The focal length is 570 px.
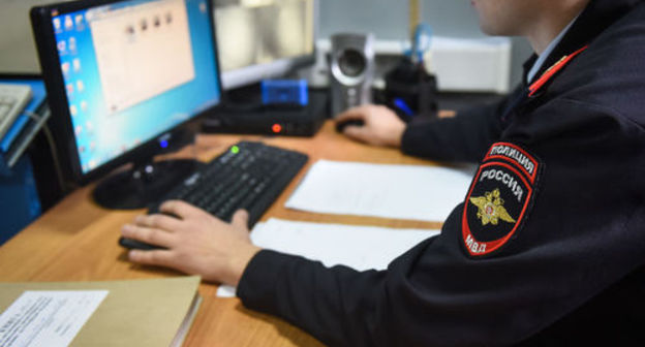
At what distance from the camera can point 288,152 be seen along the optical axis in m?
1.32

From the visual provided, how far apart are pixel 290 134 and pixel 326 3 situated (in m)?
0.53

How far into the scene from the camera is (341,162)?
4.34ft

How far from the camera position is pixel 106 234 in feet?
3.37

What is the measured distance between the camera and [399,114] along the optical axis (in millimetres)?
1533

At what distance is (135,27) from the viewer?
1076 mm

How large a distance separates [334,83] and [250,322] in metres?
0.94

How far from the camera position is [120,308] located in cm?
76

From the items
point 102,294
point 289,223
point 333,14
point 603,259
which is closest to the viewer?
point 603,259

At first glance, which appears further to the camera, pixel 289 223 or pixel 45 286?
pixel 289 223

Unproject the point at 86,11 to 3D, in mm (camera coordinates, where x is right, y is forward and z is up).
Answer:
(-404, 968, 276)

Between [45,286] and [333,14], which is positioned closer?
[45,286]

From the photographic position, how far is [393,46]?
5.75 ft

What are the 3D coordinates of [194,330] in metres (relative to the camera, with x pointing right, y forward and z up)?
(-0.18, 0.78, -0.22)

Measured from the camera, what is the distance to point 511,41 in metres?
1.71

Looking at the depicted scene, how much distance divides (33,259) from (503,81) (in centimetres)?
137

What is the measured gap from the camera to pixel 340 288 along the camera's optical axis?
2.55ft

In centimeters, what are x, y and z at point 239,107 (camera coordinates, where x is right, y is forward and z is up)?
(-23, 154, 18)

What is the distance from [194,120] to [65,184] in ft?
1.02

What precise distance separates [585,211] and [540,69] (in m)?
0.30

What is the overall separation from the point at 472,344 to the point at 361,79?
1.04 m

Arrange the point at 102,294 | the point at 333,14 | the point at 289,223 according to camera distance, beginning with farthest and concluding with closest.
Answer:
1. the point at 333,14
2. the point at 289,223
3. the point at 102,294

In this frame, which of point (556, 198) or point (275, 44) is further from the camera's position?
point (275, 44)
